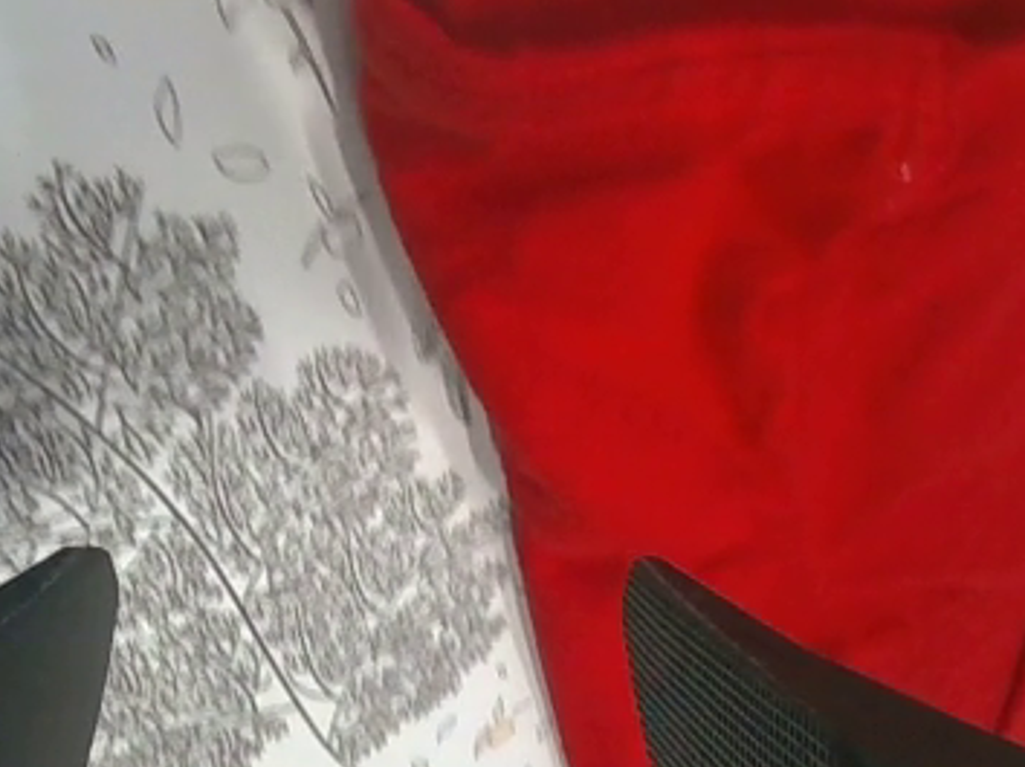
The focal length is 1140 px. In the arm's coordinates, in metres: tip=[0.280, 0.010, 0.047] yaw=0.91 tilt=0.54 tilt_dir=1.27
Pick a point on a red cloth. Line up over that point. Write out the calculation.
Red cloth: pixel (844, 137)
Where the gripper would land: (249, 437)
Gap right in the image ~ 0.077 m
Gap up in the image ~ 0.045 m
Image right, in the arm's axes = (cos(yaw), sin(yaw)) = (cos(0.91), sin(0.91)) = (0.614, 0.790)
Image up, in the arm's axes = (-sin(yaw), cos(yaw)) = (-0.790, 0.614)
Move = gap right * image right + gap up * image up = 0.077 * (0.614, 0.790) + 0.045 * (-0.790, 0.614) = (0.012, 0.088) m
Goal = tip + move = (0.280, 0.010) + (0.012, 0.088) = (0.292, 0.098) m
Distance to move = sqrt(0.012**2 + 0.088**2) = 0.089 m
Already lined up (within 0.02 m)? 0.089 >= 0.02, so no
